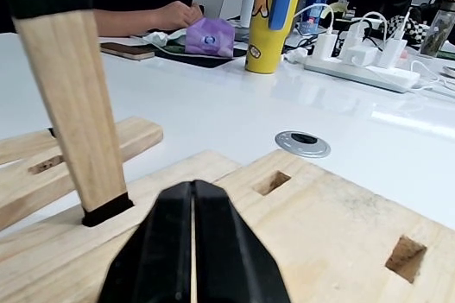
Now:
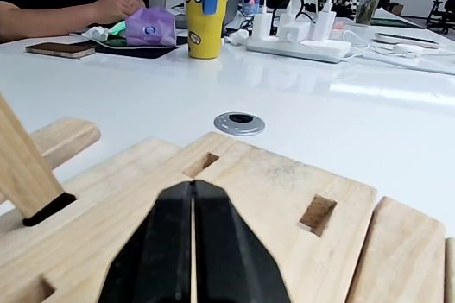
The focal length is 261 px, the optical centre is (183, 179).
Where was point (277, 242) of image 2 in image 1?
[365, 281]
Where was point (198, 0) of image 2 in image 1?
[264, 15]
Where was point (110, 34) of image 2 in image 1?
[169, 40]
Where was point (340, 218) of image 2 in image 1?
[432, 266]
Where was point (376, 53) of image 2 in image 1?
[445, 88]
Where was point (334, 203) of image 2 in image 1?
[423, 247]
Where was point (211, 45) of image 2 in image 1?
[270, 60]
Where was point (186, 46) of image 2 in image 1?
[243, 58]
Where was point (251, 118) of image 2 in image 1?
[315, 140]
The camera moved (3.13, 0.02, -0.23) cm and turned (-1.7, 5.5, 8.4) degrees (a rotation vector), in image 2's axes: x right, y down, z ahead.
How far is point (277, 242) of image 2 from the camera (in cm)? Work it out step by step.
Same point in image 1: (365, 281)
Lens distortion: small
Corrected for the turn = (365, 281) rotated by (1.7, -5.5, -8.4) degrees = (340, 242)
Parallax in x = 340 − 277 = 63 px
Pixels from centre = 340 − 183 = 157 px
Depth = (focal length × move right − pixels from centre × move ahead) / parallax = (261 × 3.13 − 157 × (-0.23)) / 63 = (816.93 − (-36.11)) / 63 = 853.04 / 63 = 13.5 cm
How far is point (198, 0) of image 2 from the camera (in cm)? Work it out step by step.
Same point in image 1: (264, 15)
Lens distortion: small
Corrected for the turn = (264, 15) rotated by (1.7, -5.5, -8.4) degrees = (214, -1)
Parallax in x = 214 − 198 = 16 px
Pixels from centre = 214 − 183 = 31 px
Depth = (focal length × move right − pixels from centre × move ahead) / parallax = (261 × 3.13 − 31 × (-0.23)) / 16 = (816.93 − (-7.13)) / 16 = 824.06 / 16 = 51.5 cm
